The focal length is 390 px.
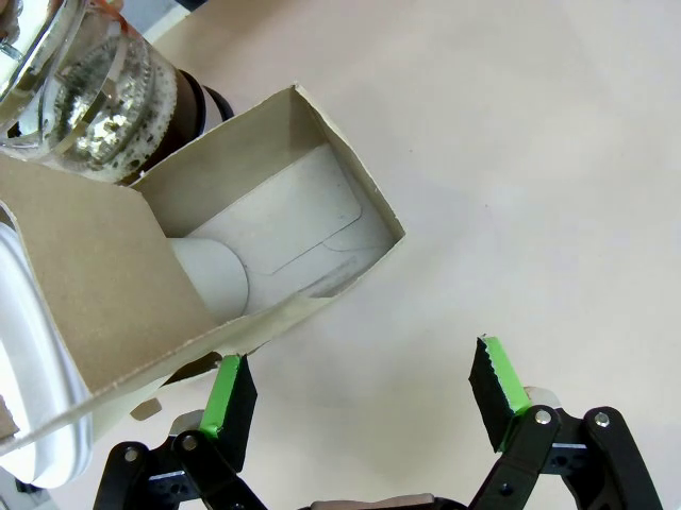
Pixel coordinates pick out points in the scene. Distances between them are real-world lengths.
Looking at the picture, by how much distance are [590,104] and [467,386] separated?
0.722ft

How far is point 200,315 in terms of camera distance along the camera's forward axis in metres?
0.156

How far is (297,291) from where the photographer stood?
0.817 feet

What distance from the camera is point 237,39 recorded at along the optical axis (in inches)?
10.47

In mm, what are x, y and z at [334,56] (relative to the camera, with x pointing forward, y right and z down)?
(253, -4, -148)

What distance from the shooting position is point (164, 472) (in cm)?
8.4

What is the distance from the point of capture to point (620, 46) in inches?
8.70

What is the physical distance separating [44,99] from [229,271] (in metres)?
0.149

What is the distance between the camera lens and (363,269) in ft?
0.800

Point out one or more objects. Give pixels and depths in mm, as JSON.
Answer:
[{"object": "drink", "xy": [189, 101], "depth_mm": 203}]

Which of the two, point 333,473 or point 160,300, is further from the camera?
point 333,473

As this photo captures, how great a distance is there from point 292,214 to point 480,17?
0.208 meters

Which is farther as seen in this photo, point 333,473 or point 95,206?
point 333,473

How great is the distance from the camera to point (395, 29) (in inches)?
9.77

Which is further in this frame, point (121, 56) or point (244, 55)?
point (244, 55)

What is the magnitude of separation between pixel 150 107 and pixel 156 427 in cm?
23.2

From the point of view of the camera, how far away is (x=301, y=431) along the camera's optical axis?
0.799 feet

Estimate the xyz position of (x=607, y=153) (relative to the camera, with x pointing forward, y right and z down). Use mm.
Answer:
(222, 190, -77)
